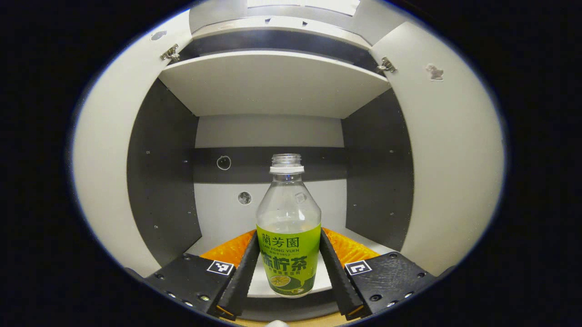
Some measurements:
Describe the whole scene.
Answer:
A round fisheye view looks into an open cabinet with white and dark grey panels and doors open on both sides. In the foreground, an uncapped clear bottle with a green label stands between two black gripper fingers with orange parts. Small black-and-white markers are on the gripper, and the corners of the image are black.
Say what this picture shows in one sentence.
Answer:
A wide-angle wrist camera view shows a clear plastic bottle with a green label between two gripper fingers, in front of an open cabinet.
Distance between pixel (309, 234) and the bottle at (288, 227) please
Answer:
2.0 centimeters
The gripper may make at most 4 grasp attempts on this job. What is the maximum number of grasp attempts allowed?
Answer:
4 attempts
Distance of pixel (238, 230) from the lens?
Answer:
34.7 centimeters
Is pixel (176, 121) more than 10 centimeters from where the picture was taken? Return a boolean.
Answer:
True
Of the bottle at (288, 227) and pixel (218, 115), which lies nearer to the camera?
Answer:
The bottle at (288, 227)
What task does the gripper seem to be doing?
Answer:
It seems to be picking up or placing a plastic bottle in an open cabinet.
